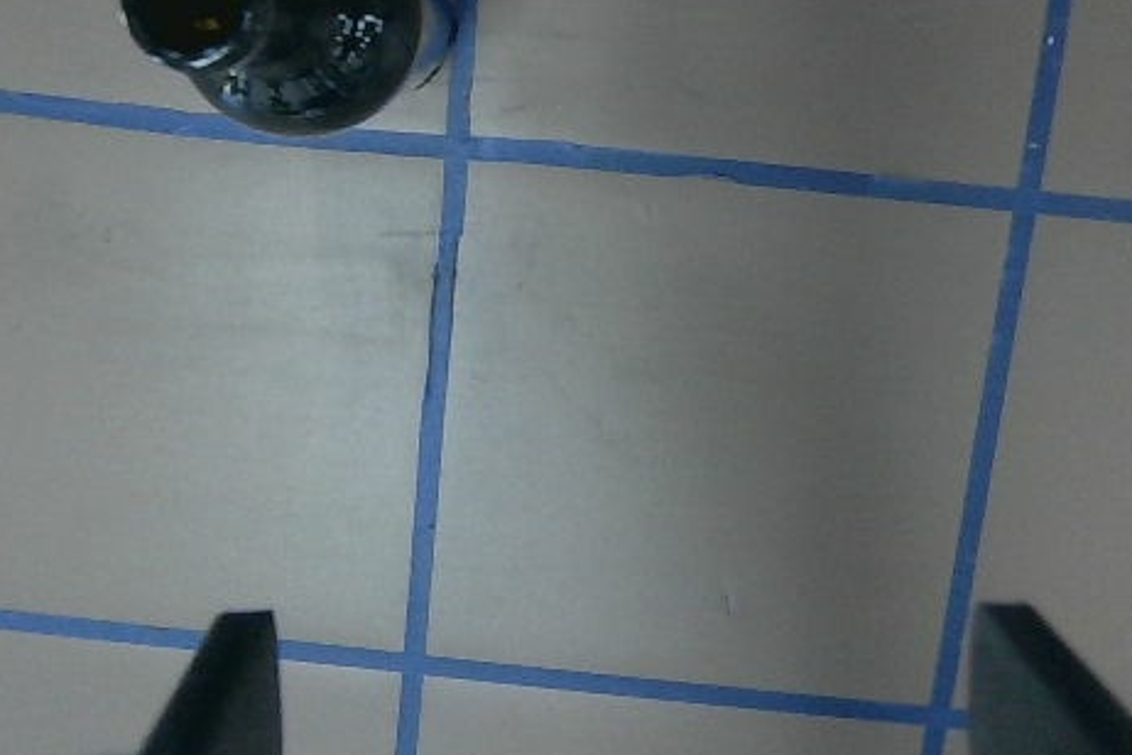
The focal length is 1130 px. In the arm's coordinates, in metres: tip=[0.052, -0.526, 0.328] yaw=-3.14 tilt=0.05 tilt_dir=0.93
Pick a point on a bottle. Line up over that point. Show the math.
Bottle: pixel (295, 13)
Going straight down, the gripper lands at: (583, 247)
Error right in the picture ≈ -0.076 m
Error up in the picture ≈ 0.092 m
Picture right, in the arm's axes = (cos(yaw), sin(yaw)) = (cos(-3.14), sin(-3.14)) = (-1.000, -0.002)
Picture up, in the arm's axes = (-sin(yaw), cos(yaw)) = (0.002, -1.000)
Move = error right × picture right + error up × picture up = -0.076 × (-1.000, -0.002) + 0.092 × (0.002, -1.000) = (0.076, -0.092) m
Goal = tip + move = (0.052, -0.526) + (0.076, -0.092) = (0.128, -0.618) m
Distance to move = √(0.076² + (-0.092)²) = 0.119 m
Lined up before moving (within 0.02 m)? 0.119 ≥ 0.02, so no
